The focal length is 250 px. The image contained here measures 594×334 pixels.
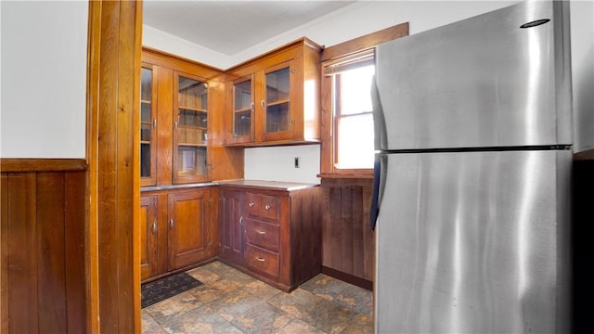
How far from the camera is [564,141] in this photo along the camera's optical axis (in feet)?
2.62

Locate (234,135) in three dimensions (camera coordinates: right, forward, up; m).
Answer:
(-0.76, 3.02, 0.38)

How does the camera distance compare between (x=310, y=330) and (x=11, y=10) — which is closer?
(x=11, y=10)

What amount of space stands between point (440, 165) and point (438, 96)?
0.90 ft

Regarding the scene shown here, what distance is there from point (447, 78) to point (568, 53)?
36 centimetres

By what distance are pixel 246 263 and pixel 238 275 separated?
0.16m

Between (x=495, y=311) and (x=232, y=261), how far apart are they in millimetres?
2371

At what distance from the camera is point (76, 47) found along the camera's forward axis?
2.87 feet

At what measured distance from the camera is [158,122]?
2561mm

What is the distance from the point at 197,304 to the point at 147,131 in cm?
173

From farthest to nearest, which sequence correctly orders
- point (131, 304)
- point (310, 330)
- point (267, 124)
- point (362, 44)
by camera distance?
point (267, 124)
point (362, 44)
point (310, 330)
point (131, 304)

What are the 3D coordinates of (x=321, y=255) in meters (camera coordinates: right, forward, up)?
(0.25, 2.54, -0.91)

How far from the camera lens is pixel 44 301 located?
83 centimetres

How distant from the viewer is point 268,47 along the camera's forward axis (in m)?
3.02

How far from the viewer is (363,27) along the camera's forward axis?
227cm

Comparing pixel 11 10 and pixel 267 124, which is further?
pixel 267 124

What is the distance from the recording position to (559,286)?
794mm

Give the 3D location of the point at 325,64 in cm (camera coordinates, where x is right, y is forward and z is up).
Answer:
(28, 245, 101)

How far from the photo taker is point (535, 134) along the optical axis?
823mm

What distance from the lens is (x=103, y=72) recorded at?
89 cm

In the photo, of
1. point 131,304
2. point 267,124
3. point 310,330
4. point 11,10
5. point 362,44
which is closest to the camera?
point 11,10

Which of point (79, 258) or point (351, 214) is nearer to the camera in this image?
point (79, 258)

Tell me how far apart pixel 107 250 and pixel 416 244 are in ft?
3.91
